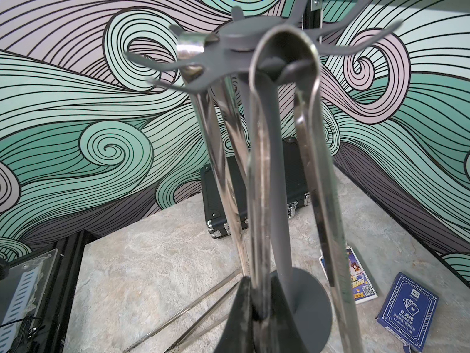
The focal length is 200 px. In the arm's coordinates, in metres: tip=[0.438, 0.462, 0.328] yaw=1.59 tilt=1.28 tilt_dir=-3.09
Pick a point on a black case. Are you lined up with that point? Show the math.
Black case: at (214, 227)
Spot straight below the gripper: (258, 287)
Gap right in the picture ~ -0.131 m
Gap up in the picture ~ 0.217 m
Picture right, in the arm's axes = (cos(yaw), sin(yaw)) = (cos(1.59), sin(1.59)) = (-0.019, 1.000)
Picture up, in the arm's axes = (-sin(yaw), cos(yaw)) = (-1.000, -0.019)
Move = gap right * picture right + gap up * picture up = -0.131 * (-0.019, 1.000) + 0.217 * (-1.000, -0.019) = (-0.215, -0.135) m
New position = tip + move = (0.438, 0.462) + (-0.215, -0.135) = (0.223, 0.327) m
Distance to move = sqrt((-0.215)**2 + (-0.135)**2) = 0.254 m
Lined up (within 0.02 m)? 0.254 >= 0.02, so no
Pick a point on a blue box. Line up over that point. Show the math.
Blue box: at (406, 314)
Spot straight below the gripper: (258, 287)
Gap right in the picture ~ 0.214 m
Gap up in the picture ~ 0.057 m (measured in the arm's xy plane; from this camera angle, the point appears below the landing spot)
Picture right, in the arm's axes = (cos(yaw), sin(yaw)) = (cos(1.59), sin(1.59)) = (-0.019, 1.000)
Picture up, in the arm's axes = (-sin(yaw), cos(yaw)) = (-1.000, -0.019)
Move = gap right * picture right + gap up * picture up = 0.214 * (-0.019, 1.000) + 0.057 * (-1.000, -0.019) = (-0.061, 0.213) m
New position = tip + move = (0.438, 0.462) + (-0.061, 0.213) = (0.377, 0.675) m
Distance to move = sqrt((-0.061)**2 + 0.213**2) = 0.222 m
Lined up already (within 0.02 m)? 0.222 >= 0.02, so no
